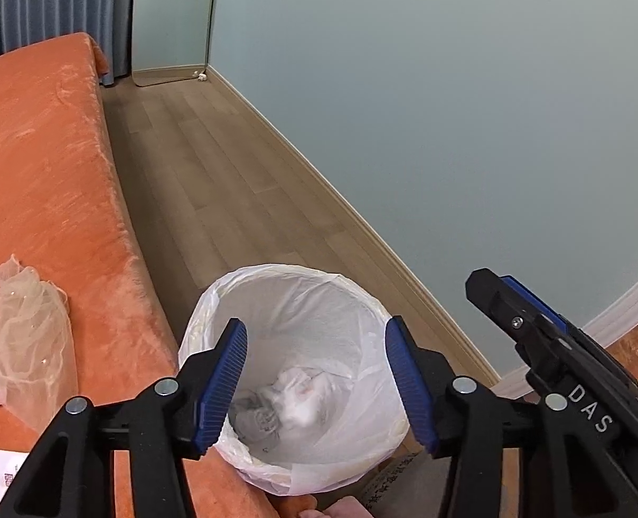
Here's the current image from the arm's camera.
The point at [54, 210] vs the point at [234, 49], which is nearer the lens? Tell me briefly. The closer one is the point at [54, 210].
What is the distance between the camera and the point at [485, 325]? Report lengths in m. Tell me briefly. 0.915 metres from the camera.
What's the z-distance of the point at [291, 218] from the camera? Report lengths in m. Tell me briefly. Around 1.181 metres.
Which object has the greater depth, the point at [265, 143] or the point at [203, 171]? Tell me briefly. I think the point at [265, 143].
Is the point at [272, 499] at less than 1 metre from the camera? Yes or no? yes
